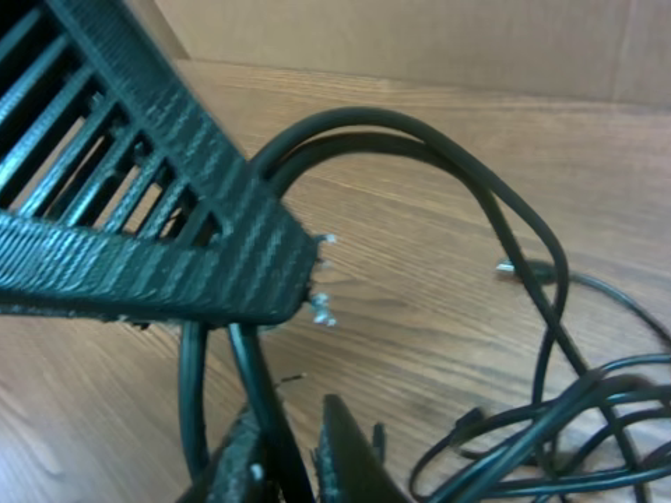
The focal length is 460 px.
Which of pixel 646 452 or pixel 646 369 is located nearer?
pixel 646 452

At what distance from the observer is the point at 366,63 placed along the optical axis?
0.552 metres

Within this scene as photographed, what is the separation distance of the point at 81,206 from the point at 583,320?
337 mm

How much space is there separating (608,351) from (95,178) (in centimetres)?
33.2

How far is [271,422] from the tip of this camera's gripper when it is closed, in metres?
0.023

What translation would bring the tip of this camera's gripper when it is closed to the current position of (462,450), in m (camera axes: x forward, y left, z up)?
(0.206, -0.088, -0.096)

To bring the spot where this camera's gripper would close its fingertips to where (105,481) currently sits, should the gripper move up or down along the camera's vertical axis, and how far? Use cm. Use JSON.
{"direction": "down", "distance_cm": 16.3}

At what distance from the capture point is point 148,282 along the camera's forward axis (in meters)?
0.060

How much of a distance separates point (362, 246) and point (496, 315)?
133mm

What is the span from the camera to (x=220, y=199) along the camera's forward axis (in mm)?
67

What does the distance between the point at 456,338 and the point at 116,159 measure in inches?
12.45

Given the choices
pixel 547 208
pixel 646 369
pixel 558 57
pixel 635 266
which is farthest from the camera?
pixel 558 57

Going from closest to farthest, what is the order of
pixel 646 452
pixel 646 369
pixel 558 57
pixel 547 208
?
pixel 646 452
pixel 646 369
pixel 547 208
pixel 558 57

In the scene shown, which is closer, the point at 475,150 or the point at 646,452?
the point at 646,452

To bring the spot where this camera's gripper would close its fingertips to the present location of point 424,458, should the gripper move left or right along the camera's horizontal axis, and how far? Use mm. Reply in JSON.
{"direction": "right", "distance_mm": 65}

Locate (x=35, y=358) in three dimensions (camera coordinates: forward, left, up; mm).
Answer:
(493, 341, -122)

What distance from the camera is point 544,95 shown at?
45.1 centimetres

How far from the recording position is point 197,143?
0.219ft

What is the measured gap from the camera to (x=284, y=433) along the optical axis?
74 mm

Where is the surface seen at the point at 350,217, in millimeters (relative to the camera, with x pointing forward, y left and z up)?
(449, -14, 34)

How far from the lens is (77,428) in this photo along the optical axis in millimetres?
418

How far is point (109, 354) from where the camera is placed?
456 millimetres

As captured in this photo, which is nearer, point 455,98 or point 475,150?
point 475,150

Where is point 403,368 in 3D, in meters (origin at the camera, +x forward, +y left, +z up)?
(0.346, -0.050, -0.088)

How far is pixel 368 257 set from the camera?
41.3 cm

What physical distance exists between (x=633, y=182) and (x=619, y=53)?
109 mm

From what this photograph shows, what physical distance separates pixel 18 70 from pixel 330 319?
30.3 centimetres
